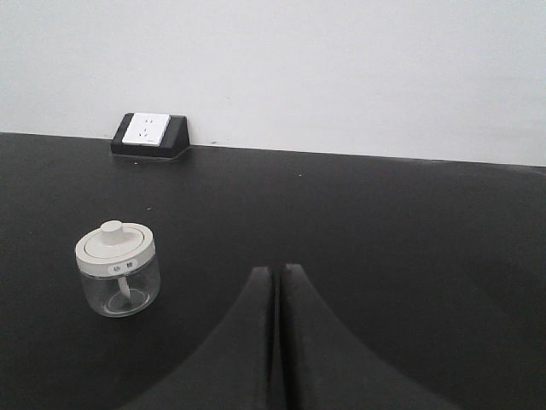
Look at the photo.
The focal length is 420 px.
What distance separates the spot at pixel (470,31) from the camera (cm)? 74.6 cm
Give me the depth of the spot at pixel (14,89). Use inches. 40.4 in
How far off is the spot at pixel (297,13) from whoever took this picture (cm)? 79.6 cm
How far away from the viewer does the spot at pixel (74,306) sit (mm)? 494 mm
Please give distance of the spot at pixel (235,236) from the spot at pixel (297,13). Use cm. 44.9 cm
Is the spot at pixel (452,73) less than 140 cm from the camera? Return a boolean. true
